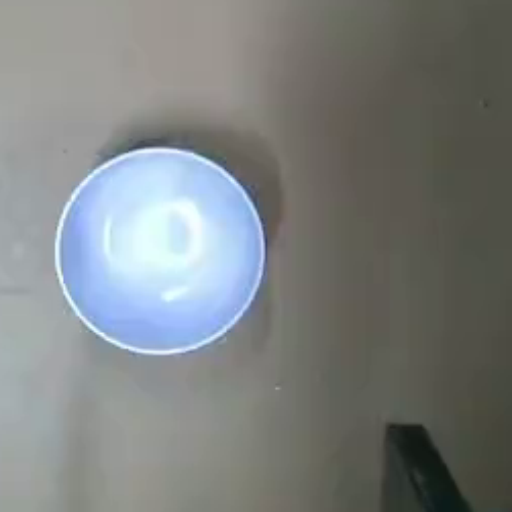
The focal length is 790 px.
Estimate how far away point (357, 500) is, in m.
0.595
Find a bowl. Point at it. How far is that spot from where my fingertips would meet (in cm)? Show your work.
Where the fingertips would meet: pixel (155, 437), depth ≈ 15.6 cm
Bowl: pixel (160, 251), depth ≈ 56.7 cm
Ahead = object depth - fingertip depth = 56.7 - 15.6 = 41.1 cm
Right of the fingertips ≈ -1.8 cm
Down from the fingertips ≈ 0.0 cm
Total distance = sqrt(ahead^2 + right^2 + down^2) = sqrt(41.1^2 + (-1.8)^2 + 0.0^2) = 41.1 cm
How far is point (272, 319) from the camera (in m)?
0.583
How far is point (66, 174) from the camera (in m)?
0.571
